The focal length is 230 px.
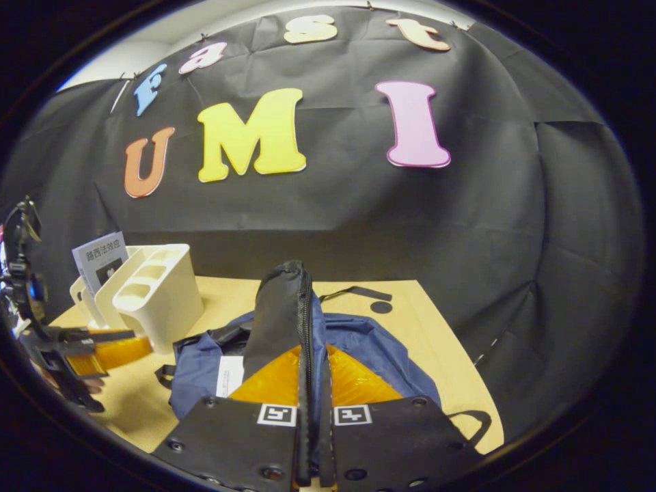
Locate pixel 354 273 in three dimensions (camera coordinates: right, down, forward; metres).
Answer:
(0.080, 0.090, 0.651)

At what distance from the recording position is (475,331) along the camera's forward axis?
0.62 metres

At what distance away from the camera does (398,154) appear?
49.2 cm

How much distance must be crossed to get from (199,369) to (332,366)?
0.31 meters

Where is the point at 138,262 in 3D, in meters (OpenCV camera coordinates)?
(-0.467, 0.033, 0.407)

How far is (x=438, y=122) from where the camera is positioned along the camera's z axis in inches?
17.58

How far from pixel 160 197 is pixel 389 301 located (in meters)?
0.87

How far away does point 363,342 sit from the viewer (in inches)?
13.64

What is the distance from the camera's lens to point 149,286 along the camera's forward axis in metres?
0.34

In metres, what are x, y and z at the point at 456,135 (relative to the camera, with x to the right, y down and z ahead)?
(0.342, -0.339, 0.456)

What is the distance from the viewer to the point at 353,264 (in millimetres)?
636

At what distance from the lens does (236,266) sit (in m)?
0.68

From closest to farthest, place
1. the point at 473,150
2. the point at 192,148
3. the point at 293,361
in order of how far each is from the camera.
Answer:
the point at 293,361 < the point at 473,150 < the point at 192,148

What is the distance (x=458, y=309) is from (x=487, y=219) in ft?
1.09

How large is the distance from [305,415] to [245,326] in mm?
324

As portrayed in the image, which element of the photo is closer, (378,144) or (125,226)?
(378,144)

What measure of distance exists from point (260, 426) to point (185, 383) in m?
0.32

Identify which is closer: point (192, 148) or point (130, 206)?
point (192, 148)

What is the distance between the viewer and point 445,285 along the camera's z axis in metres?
0.61

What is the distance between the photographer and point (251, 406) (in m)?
0.06

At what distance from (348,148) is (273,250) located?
379 millimetres

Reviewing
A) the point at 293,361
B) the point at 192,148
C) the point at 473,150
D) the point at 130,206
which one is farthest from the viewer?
the point at 130,206
